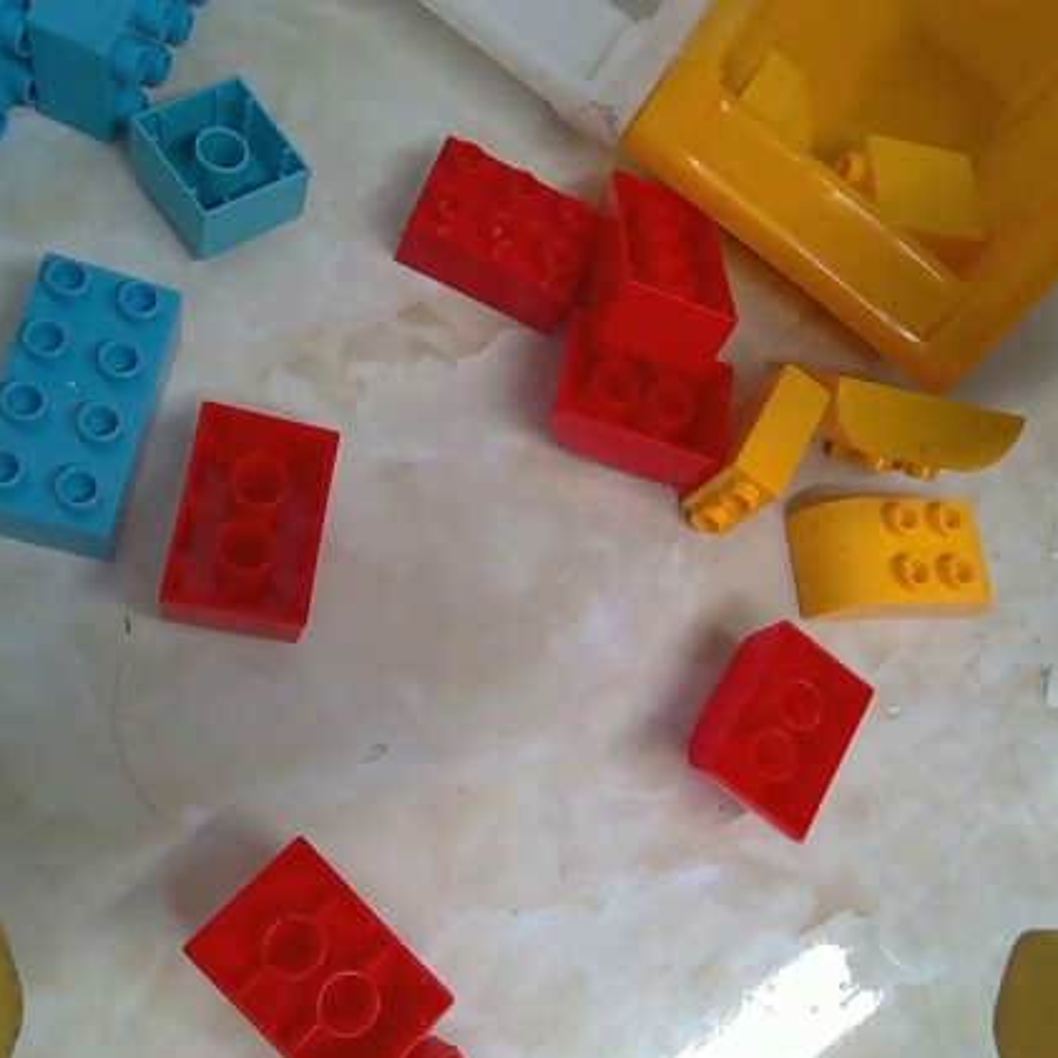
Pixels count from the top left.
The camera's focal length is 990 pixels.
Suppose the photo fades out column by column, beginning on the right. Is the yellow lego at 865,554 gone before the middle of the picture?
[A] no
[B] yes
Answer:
[B] yes
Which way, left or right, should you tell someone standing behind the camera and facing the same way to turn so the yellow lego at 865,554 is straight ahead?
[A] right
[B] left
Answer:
[A] right
